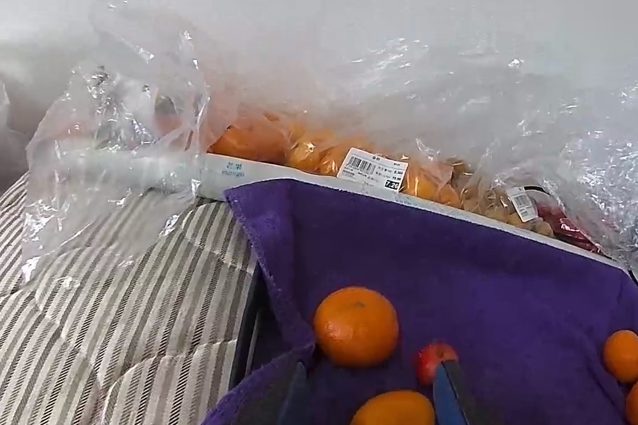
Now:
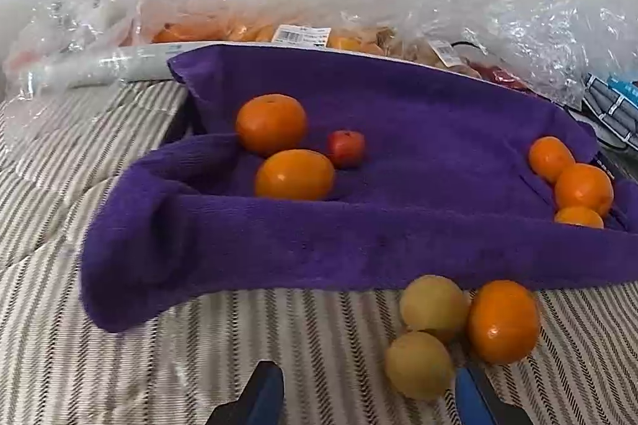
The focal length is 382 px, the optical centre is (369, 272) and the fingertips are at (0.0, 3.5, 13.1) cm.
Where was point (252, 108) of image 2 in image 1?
[334, 309]
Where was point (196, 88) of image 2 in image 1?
[264, 260]
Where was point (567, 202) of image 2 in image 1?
out of view
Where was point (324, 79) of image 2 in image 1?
[403, 244]
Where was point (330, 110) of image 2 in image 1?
[409, 288]
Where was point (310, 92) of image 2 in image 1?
[388, 260]
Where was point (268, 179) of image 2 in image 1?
out of view
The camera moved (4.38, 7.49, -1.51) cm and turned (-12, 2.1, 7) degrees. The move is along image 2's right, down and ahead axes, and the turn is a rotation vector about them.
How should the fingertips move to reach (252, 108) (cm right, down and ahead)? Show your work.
Match in image 1: (334, 309)
Lens distortion: too large to triangulate
Depth by eye ≈ 19.3 cm
Right of the camera ≈ -6.6 cm
Down from the camera ≈ -9.2 cm
From the fingertips = (right, down, depth) - fingertips = (-6.6, -9.2, 19.3) - (0.0, 3.5, 13.1) = (-6.6, -12.7, 6.2) cm
Between the fingers? no
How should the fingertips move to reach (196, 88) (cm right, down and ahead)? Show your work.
Match in image 1: (264, 260)
Lens distortion: too large to triangulate
Depth by eye ≈ 19.1 cm
Right of the camera ≈ -10.3 cm
Down from the camera ≈ -10.9 cm
From the fingertips = (right, down, depth) - fingertips = (-10.3, -10.9, 19.1) - (0.0, 3.5, 13.1) = (-10.3, -14.4, 6.0) cm
Between the fingers? no
